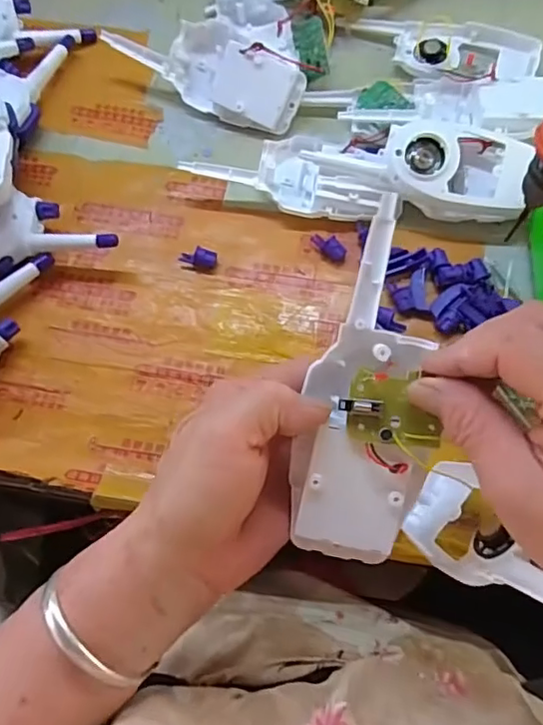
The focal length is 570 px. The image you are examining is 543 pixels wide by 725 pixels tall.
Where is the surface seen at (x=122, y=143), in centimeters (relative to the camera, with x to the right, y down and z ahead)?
(-12.2, -17.9, 46.9)

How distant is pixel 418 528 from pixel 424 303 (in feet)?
0.506

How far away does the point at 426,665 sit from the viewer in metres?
0.327

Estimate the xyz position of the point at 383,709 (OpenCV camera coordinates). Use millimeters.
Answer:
(54, 168, 277)

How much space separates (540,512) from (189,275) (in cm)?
29.4

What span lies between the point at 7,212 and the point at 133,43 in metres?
0.178

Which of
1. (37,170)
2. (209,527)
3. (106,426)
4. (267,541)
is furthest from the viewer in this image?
(37,170)

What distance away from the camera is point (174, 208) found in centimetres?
44.7

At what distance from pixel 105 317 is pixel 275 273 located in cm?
12.8

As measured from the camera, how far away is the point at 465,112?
44.0cm

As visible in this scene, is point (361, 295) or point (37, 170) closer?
point (361, 295)

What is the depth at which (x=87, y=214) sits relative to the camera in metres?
0.444

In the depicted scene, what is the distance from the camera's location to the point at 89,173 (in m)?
0.459

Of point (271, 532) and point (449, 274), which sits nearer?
point (271, 532)

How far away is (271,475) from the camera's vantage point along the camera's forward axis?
26.5cm

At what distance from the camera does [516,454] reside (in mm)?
216

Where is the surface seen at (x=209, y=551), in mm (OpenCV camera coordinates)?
(-27, 81, 244)

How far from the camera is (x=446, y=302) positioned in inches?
15.79

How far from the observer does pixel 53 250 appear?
426 millimetres

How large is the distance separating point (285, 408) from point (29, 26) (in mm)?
439

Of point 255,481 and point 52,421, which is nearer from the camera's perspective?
point 255,481

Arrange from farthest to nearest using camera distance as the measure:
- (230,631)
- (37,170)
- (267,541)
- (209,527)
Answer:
1. (37,170)
2. (230,631)
3. (267,541)
4. (209,527)

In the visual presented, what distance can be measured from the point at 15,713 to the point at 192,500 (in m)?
0.119
